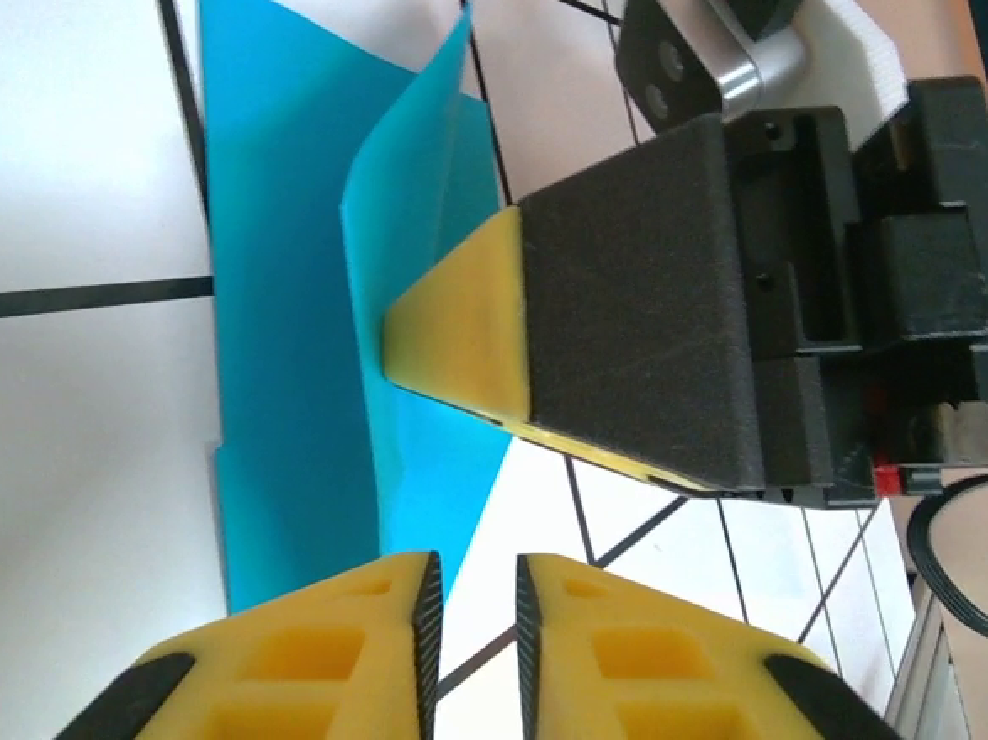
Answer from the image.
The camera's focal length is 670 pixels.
the paper at (347, 470) left/right from fingers:
2.9 centimetres to the left.
gripper approach offset of the paper at (347, 470):
5.0 centimetres.
